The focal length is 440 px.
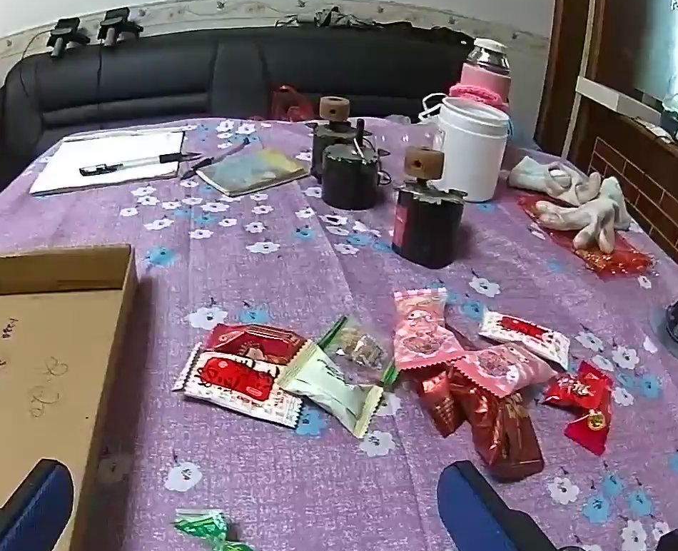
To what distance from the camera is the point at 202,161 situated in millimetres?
515

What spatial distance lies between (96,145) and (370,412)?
1.782 feet

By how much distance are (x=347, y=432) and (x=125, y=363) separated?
14.6 centimetres

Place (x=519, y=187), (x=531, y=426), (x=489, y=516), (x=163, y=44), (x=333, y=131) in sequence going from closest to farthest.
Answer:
1. (x=489, y=516)
2. (x=531, y=426)
3. (x=333, y=131)
4. (x=519, y=187)
5. (x=163, y=44)

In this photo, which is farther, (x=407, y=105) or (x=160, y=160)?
(x=407, y=105)

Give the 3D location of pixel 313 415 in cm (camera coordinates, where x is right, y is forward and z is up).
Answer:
(-1.3, 24.2, -7.9)

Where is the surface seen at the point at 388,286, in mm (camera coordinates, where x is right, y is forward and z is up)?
(39, 344, -8)

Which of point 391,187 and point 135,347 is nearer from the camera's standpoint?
point 135,347

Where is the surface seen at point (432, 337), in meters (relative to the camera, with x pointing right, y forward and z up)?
(0.059, 0.270, -0.038)

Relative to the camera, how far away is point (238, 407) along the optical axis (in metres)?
0.23

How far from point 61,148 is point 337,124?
40.5 centimetres

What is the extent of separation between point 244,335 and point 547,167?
45.3cm

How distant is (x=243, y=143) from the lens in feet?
1.88

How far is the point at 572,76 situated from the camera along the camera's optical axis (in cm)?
142.5

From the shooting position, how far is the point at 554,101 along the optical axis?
1.49 meters

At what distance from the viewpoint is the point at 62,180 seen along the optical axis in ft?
1.51

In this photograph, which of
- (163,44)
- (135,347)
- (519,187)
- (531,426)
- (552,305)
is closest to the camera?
(531,426)

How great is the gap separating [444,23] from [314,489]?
181.2cm

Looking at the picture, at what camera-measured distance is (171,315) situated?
291mm

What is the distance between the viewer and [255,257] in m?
0.35

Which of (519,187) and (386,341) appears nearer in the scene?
(386,341)

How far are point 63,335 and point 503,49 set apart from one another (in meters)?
0.59

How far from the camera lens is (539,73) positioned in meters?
1.68
